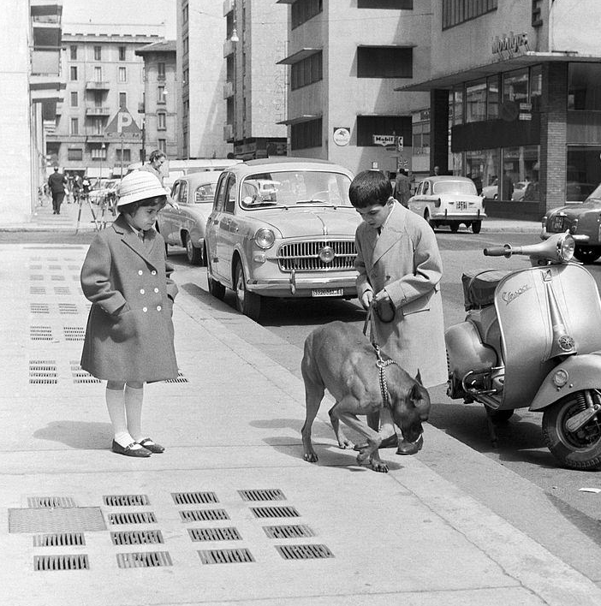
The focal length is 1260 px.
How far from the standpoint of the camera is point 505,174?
47.2 metres

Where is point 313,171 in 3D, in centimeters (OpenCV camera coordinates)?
(17, -166, 1595)

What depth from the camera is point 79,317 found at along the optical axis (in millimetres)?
12918

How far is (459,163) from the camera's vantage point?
52.5 metres

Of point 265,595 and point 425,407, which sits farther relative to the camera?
point 425,407

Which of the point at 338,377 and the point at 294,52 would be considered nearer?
the point at 338,377

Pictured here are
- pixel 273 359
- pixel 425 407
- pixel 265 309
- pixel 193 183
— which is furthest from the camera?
pixel 193 183

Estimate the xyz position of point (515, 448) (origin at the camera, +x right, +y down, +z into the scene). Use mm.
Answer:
(1365, 920, 7971)

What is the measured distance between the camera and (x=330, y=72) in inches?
2447

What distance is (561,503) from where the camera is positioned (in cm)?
632

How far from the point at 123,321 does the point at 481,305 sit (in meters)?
2.47

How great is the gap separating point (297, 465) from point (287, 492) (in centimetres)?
61

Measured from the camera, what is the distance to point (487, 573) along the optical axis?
482cm

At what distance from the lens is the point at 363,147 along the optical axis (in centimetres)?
6277

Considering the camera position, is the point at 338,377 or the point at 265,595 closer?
the point at 265,595

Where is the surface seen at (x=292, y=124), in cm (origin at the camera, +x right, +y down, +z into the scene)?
(-46, -998, 7042)

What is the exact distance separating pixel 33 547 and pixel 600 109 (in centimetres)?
4077

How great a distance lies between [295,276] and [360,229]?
705 cm

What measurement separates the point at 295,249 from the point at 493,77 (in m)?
35.2

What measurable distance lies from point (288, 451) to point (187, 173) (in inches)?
773

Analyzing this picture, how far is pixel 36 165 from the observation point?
200 feet

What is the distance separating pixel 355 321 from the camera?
47.4 feet

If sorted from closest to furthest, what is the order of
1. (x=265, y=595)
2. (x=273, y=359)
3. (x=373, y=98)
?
(x=265, y=595)
(x=273, y=359)
(x=373, y=98)
